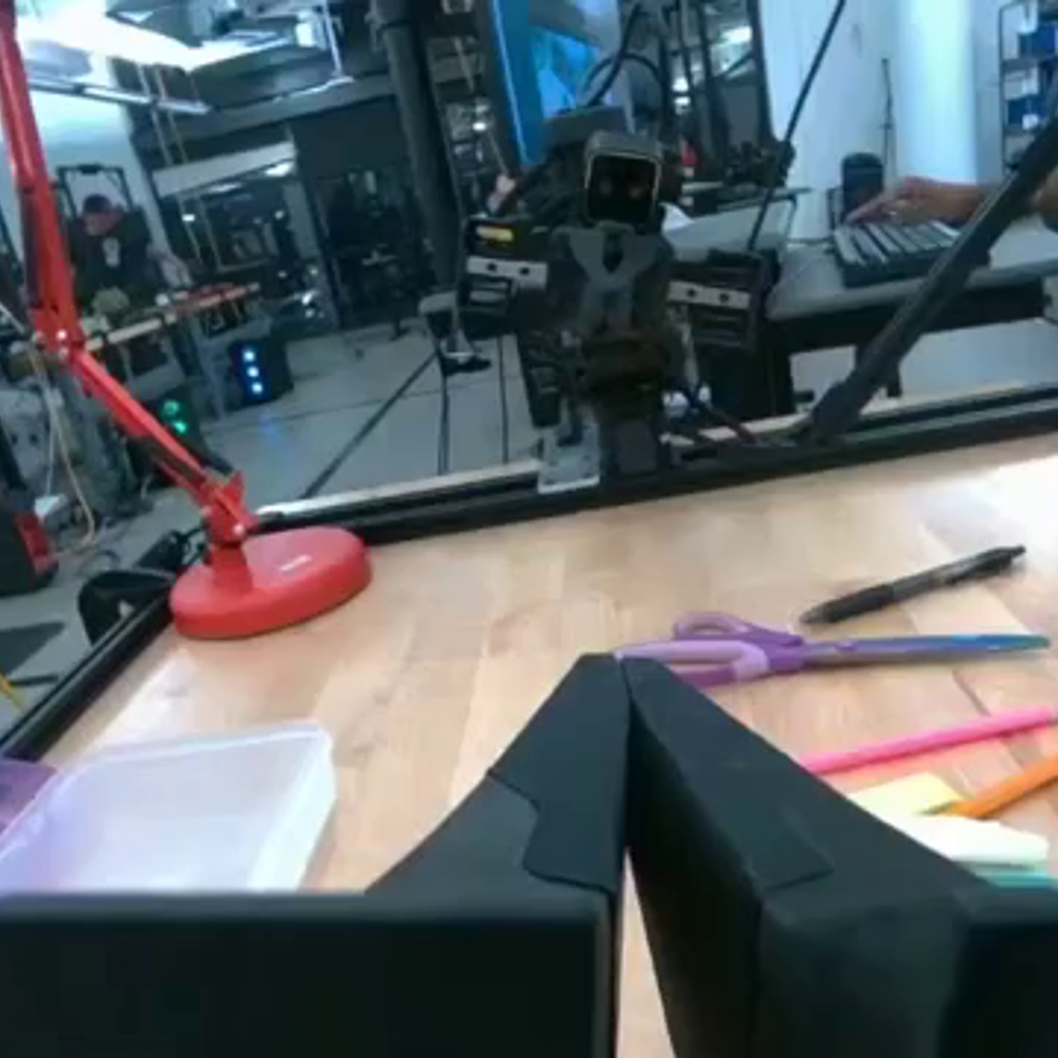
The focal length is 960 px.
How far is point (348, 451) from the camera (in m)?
4.101
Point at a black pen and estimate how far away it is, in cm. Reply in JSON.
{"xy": [994, 559], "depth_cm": 52.7}
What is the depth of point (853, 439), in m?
0.739
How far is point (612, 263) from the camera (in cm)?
55.7
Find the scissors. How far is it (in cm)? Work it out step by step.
Pixel: (721, 650)
Edge pixels: (618, 650), (1021, 650)
Apparent size = 1021 - 618 = 403 px
Actual size ≈ 19.5 cm
Depth = focal length * actual size / apparent size = 960 * 19.5 / 403 = 46.5 cm
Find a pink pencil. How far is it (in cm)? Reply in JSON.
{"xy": [1035, 718], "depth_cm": 39.1}
